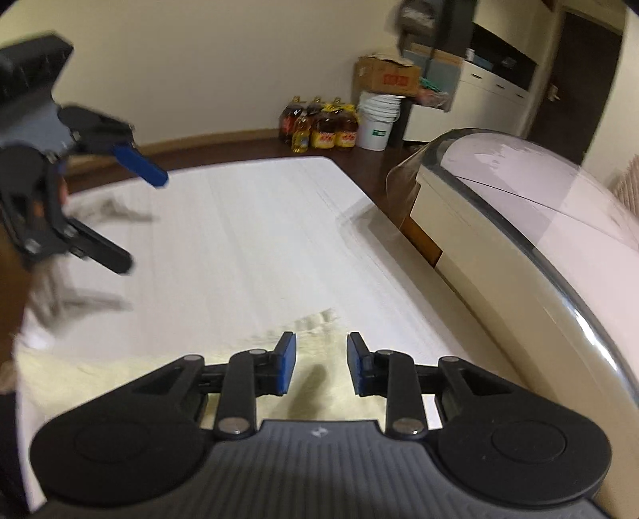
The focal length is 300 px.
Less than 36 centimeters from the camera: is that where the towel at column 319, row 383 is? Yes or no? -> yes
Which of the two, the white bucket at column 378, row 123 or the surface at column 453, row 384, is further from the camera? Reply in plain English. -> Given the white bucket at column 378, row 123 and the surface at column 453, row 384, the farther one from the lens is the white bucket at column 378, row 123.
Which is at a greater distance from the camera, the surface at column 570, row 269 or the cardboard box at column 389, row 78? Reply in plain English. -> Of the surface at column 570, row 269 and the cardboard box at column 389, row 78, the more remote from the camera is the cardboard box at column 389, row 78.
Does the surface at column 122, row 229 appear closer to the camera than the wall stand cooking-oil bottles at column 319, row 130 in this picture? Yes or no? -> yes
what depth is the surface at column 444, row 319 at
Measure in cm. Reply in plain English. -> Along the camera's viewing axis, the surface at column 444, row 319 is 24.3 centimeters out.
Checking: how far is the surface at column 308, row 321 from my camera right now (cm)? Reply in plain English. -> Relative to the camera, the surface at column 308, row 321 sits at a depth of 22.0 centimeters.
Estimate the camera's range to the surface at column 514, row 176. Measure in cm. Reply in plain English. -> The surface at column 514, row 176 is at a depth of 28.4 centimeters.
